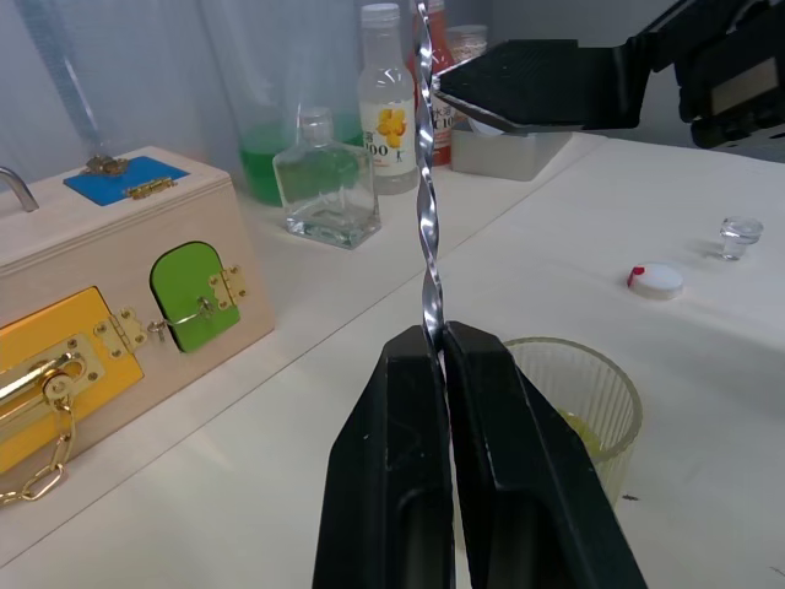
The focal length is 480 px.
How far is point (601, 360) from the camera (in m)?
0.207
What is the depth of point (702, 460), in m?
0.255
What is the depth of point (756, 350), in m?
0.313
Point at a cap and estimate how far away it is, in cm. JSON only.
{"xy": [658, 281], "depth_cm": 37.0}
